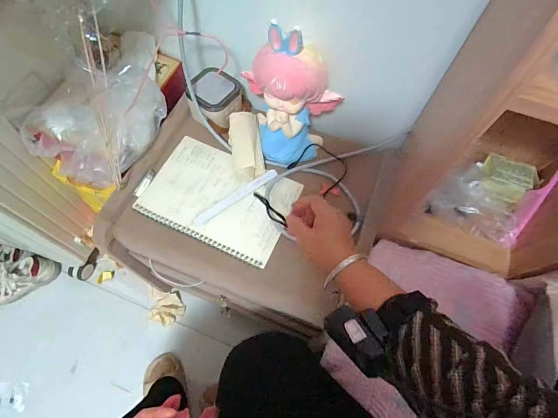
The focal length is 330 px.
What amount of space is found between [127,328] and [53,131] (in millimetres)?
567

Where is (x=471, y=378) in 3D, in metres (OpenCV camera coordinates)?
(0.159, 0.139, 0.268)

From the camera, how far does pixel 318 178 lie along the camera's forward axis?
0.602 meters

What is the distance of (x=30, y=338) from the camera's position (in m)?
0.859

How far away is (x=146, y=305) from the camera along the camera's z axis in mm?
905

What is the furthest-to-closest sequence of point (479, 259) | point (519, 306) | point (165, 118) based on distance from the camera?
1. point (165, 118)
2. point (479, 259)
3. point (519, 306)

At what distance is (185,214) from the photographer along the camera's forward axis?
0.552 metres

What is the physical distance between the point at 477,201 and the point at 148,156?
1.837 feet

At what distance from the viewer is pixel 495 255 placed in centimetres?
51.2

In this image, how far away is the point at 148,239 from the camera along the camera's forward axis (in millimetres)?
552

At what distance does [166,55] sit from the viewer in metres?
0.663

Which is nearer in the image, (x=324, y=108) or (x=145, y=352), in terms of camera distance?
(x=324, y=108)

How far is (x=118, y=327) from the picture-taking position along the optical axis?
2.910 feet

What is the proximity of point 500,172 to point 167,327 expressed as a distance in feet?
2.715

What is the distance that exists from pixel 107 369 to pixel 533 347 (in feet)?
3.011

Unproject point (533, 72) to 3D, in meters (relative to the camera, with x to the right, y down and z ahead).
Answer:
(0.188, -0.101, 0.242)

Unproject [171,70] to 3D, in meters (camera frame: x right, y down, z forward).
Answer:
(-0.216, -0.278, 0.654)

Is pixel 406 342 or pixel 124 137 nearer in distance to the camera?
pixel 406 342

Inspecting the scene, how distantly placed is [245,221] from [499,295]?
0.400m

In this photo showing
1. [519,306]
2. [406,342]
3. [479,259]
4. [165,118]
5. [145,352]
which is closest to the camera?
[406,342]

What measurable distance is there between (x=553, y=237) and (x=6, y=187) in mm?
908

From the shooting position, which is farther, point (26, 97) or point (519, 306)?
point (26, 97)

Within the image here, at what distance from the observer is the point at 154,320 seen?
0.882m
